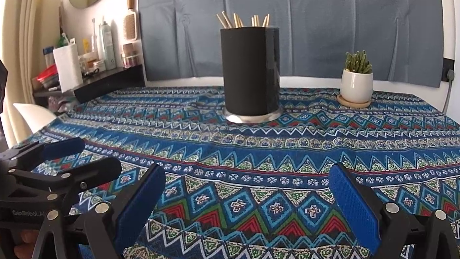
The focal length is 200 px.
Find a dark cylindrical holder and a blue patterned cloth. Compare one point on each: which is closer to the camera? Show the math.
Dark cylindrical holder: pixel (249, 49), depth ≈ 32.0 cm
Blue patterned cloth: pixel (247, 224), depth ≈ 15.8 cm
Depths: 15.8 < 32.0
Closer to the camera: blue patterned cloth
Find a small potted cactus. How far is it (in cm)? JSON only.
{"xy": [357, 76], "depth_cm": 37.7}
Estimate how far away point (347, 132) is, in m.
0.296
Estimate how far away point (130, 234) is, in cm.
6.2
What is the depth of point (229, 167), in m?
0.239
